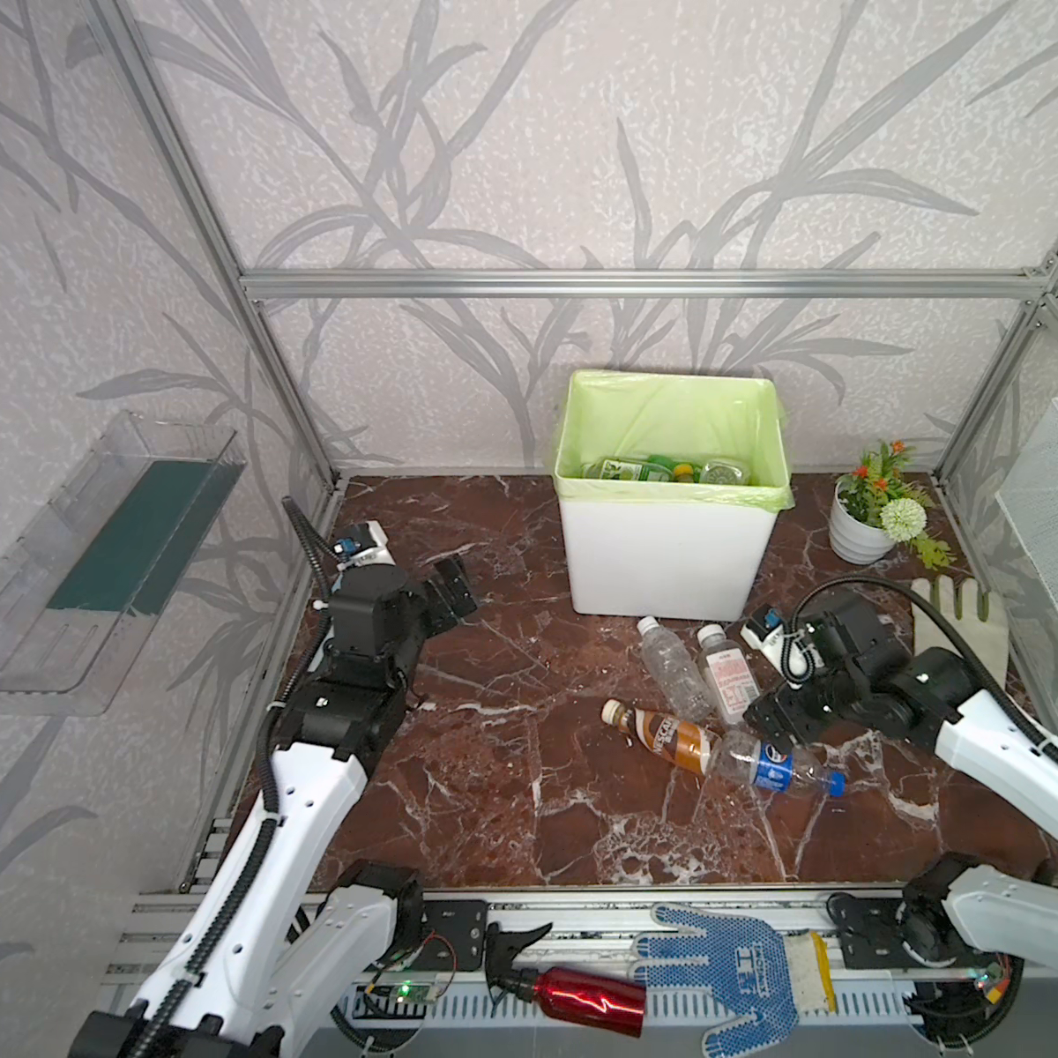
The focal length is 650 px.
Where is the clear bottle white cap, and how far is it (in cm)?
(676, 675), 95.5 cm
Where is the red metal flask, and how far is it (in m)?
(617, 1005), 0.670 m
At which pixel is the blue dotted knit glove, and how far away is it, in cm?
(747, 963), 72.6 cm
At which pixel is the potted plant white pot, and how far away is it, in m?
(877, 508), 1.005 m
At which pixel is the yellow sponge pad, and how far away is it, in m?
(808, 957), 0.730 m
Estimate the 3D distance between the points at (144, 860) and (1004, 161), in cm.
141.5
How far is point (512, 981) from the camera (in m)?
0.696
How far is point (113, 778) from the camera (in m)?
0.751
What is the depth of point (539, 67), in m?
0.782
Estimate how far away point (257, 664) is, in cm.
103.7
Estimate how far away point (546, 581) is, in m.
1.089
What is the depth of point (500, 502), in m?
1.215
